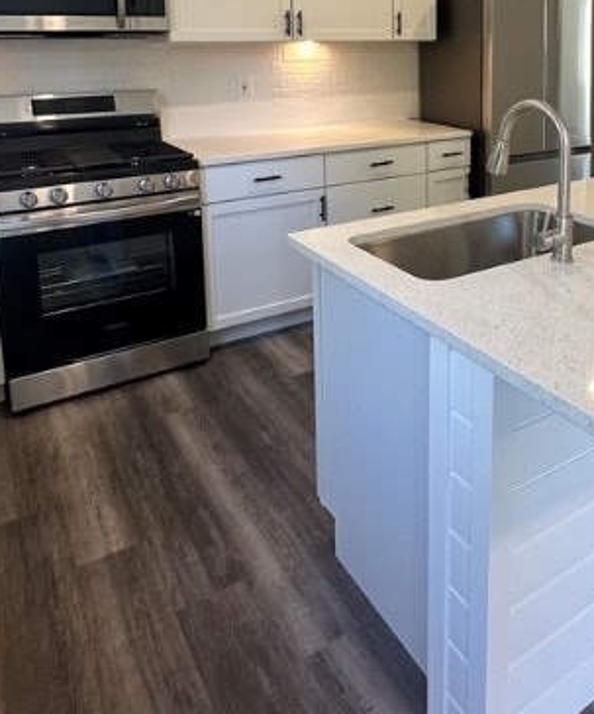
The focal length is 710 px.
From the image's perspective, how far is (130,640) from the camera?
2.01 m

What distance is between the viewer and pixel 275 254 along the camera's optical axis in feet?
11.3

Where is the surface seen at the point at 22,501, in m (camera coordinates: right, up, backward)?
(-0.85, -0.42, -2.58)

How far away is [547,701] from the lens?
1.57 meters

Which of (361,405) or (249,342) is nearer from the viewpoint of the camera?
(361,405)

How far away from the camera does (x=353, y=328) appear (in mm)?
1738

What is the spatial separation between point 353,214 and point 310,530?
70.7 inches

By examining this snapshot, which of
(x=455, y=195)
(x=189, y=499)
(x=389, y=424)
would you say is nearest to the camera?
(x=389, y=424)

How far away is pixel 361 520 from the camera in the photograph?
1937 millimetres

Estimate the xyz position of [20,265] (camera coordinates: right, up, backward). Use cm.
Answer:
(-103, 37, -288)

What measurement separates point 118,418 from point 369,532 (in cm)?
142

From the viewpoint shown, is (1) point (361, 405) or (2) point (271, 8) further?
(2) point (271, 8)

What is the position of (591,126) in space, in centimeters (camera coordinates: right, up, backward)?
(176, 137, -388)

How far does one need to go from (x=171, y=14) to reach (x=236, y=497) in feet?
6.83

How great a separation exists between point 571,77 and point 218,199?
2134 millimetres

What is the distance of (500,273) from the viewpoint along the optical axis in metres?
1.47

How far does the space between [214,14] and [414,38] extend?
45.6 inches

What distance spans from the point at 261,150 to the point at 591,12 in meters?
2.11

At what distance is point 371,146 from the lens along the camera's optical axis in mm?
3436

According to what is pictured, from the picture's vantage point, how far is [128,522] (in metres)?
2.43

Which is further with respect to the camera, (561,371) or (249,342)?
(249,342)

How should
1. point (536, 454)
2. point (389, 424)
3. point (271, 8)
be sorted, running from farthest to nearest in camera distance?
point (271, 8) → point (389, 424) → point (536, 454)

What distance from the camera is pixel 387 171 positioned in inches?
140
